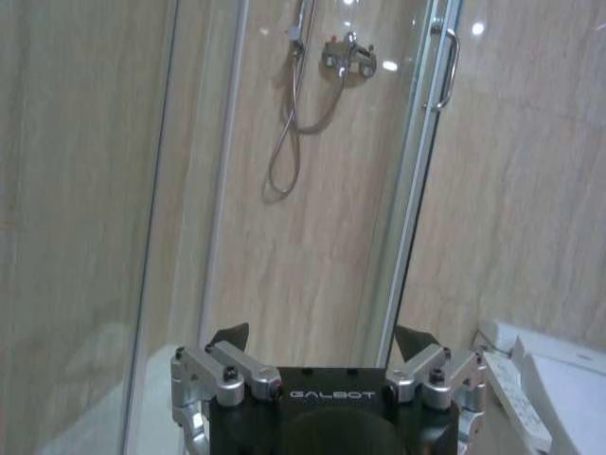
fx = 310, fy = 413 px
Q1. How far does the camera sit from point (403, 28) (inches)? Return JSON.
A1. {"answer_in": 46.2}

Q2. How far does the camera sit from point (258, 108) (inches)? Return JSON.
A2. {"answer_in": 48.8}

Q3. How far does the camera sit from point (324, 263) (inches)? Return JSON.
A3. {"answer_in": 48.5}

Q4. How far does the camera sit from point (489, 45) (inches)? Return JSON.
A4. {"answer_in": 45.1}

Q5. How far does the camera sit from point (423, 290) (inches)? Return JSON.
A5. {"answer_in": 47.7}

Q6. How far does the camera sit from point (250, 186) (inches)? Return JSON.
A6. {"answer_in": 49.2}

